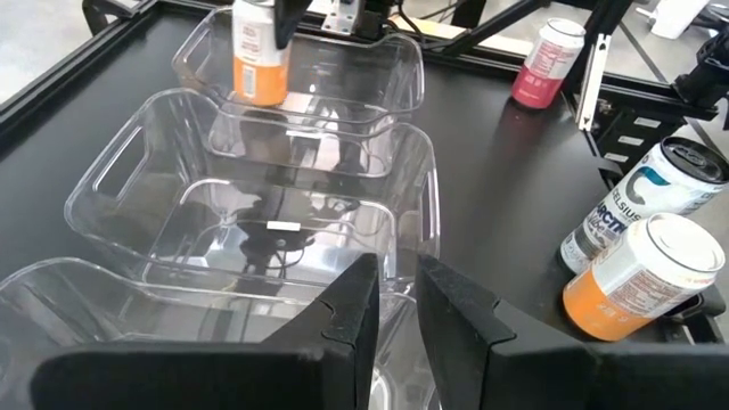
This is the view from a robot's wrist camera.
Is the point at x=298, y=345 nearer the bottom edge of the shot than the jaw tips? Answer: Yes.
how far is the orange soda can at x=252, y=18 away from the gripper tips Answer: Close to 37.0 cm.
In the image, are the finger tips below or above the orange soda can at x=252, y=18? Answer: In the image, the finger tips are below the orange soda can at x=252, y=18.
